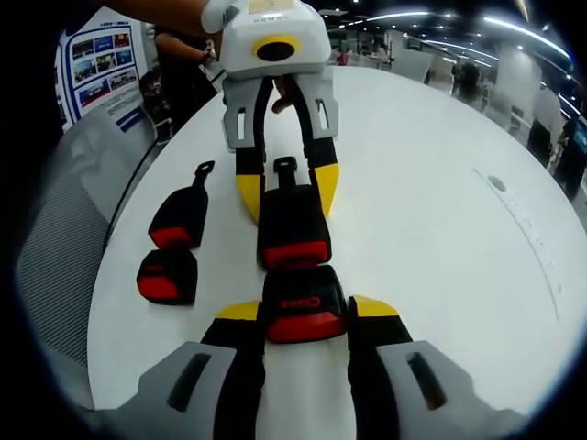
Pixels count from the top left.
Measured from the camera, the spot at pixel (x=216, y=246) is 16.5 cm away.
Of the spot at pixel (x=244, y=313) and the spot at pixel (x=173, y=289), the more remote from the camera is the spot at pixel (x=173, y=289).
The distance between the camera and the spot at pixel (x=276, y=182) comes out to 21.8 cm.
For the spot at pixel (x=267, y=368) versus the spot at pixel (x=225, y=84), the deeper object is the spot at pixel (x=225, y=84).
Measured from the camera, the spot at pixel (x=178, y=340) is 10.5 cm away.
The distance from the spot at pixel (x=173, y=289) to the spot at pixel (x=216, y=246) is 6.2 cm.
